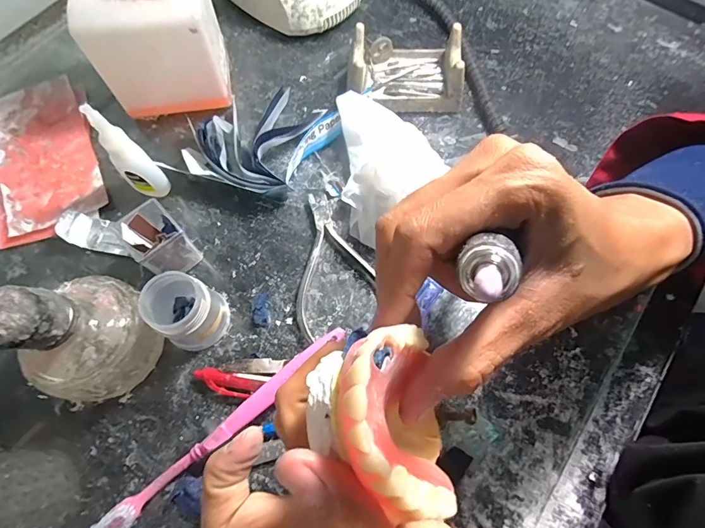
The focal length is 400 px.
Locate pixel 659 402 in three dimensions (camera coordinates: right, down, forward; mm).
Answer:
(211, 95, 278)

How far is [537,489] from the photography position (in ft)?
0.821

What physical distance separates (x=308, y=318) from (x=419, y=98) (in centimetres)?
21.0

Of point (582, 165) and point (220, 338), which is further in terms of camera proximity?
point (582, 165)

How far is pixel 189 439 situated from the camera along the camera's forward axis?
263mm

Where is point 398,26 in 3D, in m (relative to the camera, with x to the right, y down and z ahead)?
(0.046, -0.233, 0.397)

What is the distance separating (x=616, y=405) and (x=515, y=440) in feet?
0.247

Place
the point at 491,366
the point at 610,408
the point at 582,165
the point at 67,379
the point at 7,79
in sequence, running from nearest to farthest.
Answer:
the point at 491,366 → the point at 67,379 → the point at 610,408 → the point at 582,165 → the point at 7,79

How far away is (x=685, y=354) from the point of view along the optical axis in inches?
10.94

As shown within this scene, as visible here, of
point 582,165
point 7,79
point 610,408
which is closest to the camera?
point 610,408

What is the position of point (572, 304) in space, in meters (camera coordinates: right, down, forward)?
(0.079, 0.015, 0.146)

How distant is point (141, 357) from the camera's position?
27.3 centimetres

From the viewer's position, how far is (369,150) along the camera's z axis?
31.1 centimetres

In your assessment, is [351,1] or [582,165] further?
[351,1]

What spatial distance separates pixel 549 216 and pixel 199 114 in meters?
0.321

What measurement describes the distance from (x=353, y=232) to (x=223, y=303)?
11.0cm

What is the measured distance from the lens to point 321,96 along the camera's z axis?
364 mm

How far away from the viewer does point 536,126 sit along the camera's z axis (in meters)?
0.351

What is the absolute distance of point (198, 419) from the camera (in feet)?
0.878

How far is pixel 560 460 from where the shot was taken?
0.844 feet

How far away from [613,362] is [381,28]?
1.166 ft

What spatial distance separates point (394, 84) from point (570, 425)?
0.976ft

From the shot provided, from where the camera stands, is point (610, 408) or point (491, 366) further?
point (610, 408)
